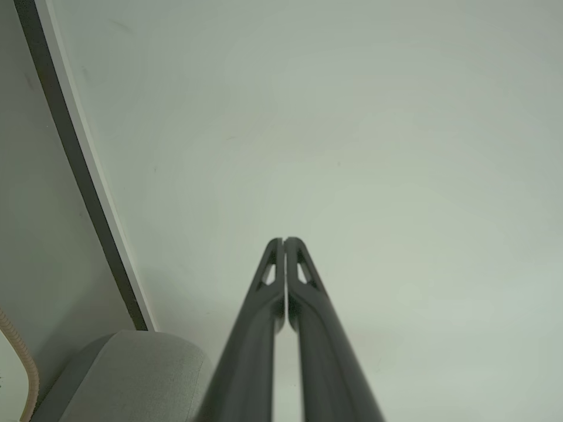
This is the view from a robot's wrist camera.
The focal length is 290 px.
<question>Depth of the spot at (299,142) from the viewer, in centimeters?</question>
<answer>Somewhere near 61.4 cm.</answer>
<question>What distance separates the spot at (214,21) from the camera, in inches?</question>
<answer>Roughly 20.0 in from the viewpoint.</answer>
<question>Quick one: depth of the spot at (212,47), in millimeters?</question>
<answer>The depth is 529 mm.</answer>
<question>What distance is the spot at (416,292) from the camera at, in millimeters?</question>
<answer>Looks like 819 mm.</answer>
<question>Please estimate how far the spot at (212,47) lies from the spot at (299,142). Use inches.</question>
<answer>9.5 in or so.</answer>
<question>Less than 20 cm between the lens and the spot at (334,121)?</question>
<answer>no</answer>
